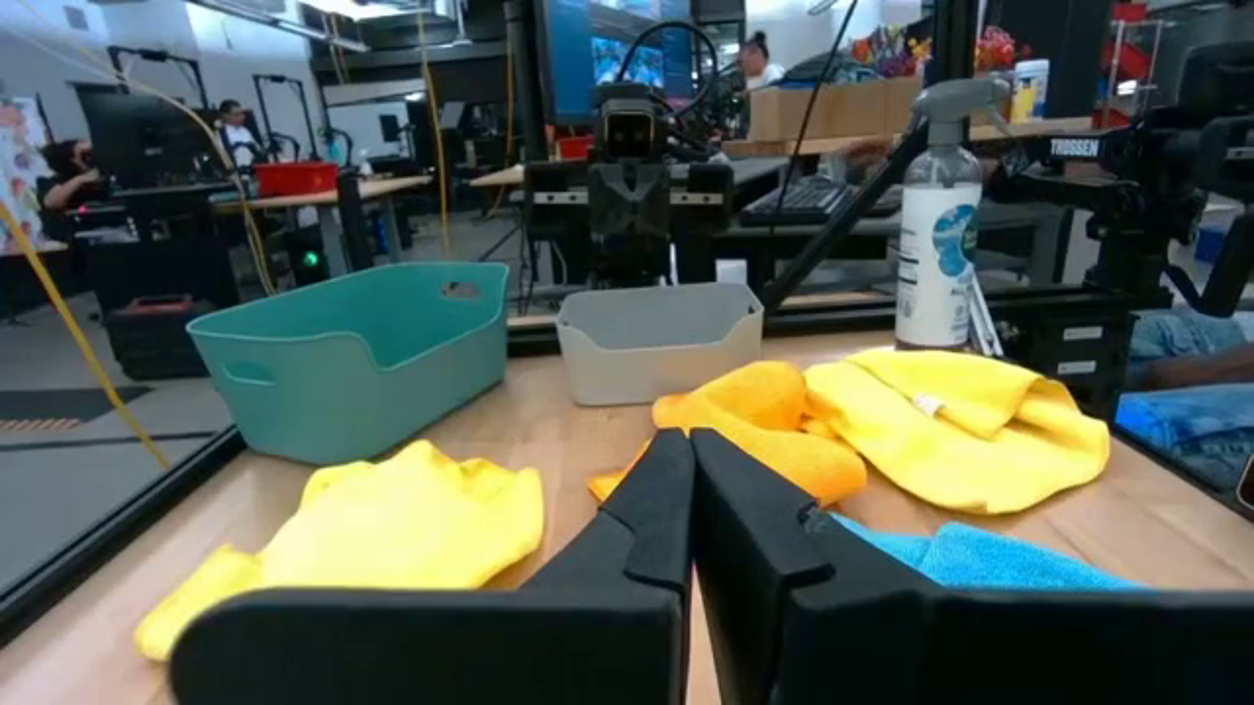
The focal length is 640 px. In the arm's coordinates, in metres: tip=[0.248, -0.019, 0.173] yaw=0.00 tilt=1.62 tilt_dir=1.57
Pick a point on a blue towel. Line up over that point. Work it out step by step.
Blue towel: at (972, 559)
Spot straight below the gripper: below the image
Offset right in the image ~ 0.153 m
Offset up in the image ~ 0.188 m
Image right, in the arm's axes = (cos(yaw), sin(yaw)) = (cos(0.00), sin(0.00)) = (1.000, 0.000)
Image up, in the arm's axes = (-sin(yaw), cos(yaw)) = (0.000, 1.000)
Move = offset right * image right + offset up * image up = 0.153 * (1.000, 0.000) + 0.188 * (0.000, 1.000) = (0.153, 0.188) m
Goal = tip + move = (0.248, -0.019) + (0.153, 0.188) = (0.401, 0.169) m
Length of the move = sqrt(0.153**2 + 0.188**2) = 0.242 m
Lined up already (within 0.02 m)? 0.242 >= 0.02, so no
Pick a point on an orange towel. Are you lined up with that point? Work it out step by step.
Orange towel: at (751, 404)
Spot straight below the gripper: below the image
Offset right in the image ~ 0.064 m
Offset up in the image ~ 0.340 m
Image right, in the arm's axes = (cos(yaw), sin(yaw)) = (cos(0.00), sin(0.00)) = (1.000, 0.000)
Image up, in the arm's axes = (-sin(yaw), cos(yaw)) = (0.000, 1.000)
Move = offset right * image right + offset up * image up = 0.064 * (1.000, 0.000) + 0.340 * (0.000, 1.000) = (0.064, 0.340) m
Goal = tip + move = (0.248, -0.019) + (0.064, 0.340) = (0.312, 0.321) m
Length of the move = sqrt(0.064**2 + 0.340**2) = 0.346 m
Lined up (within 0.02 m)? 0.346 >= 0.02, so no
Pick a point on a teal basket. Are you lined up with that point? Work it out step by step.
Teal basket: at (349, 359)
Spot straight below the gripper: below the image
Offset right in the image ~ -0.239 m
Offset up in the image ~ 0.366 m
Image right, in the arm's axes = (cos(yaw), sin(yaw)) = (cos(0.00), sin(0.00)) = (1.000, 0.000)
Image up, in the arm's axes = (-sin(yaw), cos(yaw)) = (0.000, 1.000)
Move = offset right * image right + offset up * image up = -0.239 * (1.000, 0.000) + 0.366 * (0.000, 1.000) = (-0.239, 0.366) m
Goal = tip + move = (0.248, -0.019) + (-0.239, 0.366) = (0.009, 0.347) m
Length of the move = sqrt((-0.239)**2 + 0.366**2) = 0.437 m
Lined up (within 0.02 m)? 0.437 >= 0.02, so no
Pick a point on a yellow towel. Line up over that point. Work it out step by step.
Yellow towel: at (412, 521)
Spot straight below the gripper: below the image
Offset right in the image ~ -0.151 m
Offset up in the image ~ 0.223 m
Image right, in the arm's axes = (cos(yaw), sin(yaw)) = (cos(0.00), sin(0.00)) = (1.000, 0.000)
Image up, in the arm's axes = (-sin(yaw), cos(yaw)) = (0.000, 1.000)
Move = offset right * image right + offset up * image up = -0.151 * (1.000, 0.000) + 0.223 * (0.000, 1.000) = (-0.151, 0.223) m
Goal = tip + move = (0.248, -0.019) + (-0.151, 0.223) = (0.097, 0.204) m
Length of the move = sqrt((-0.151)**2 + 0.223**2) = 0.269 m
Lined up already (within 0.02 m)? 0.269 >= 0.02, so no
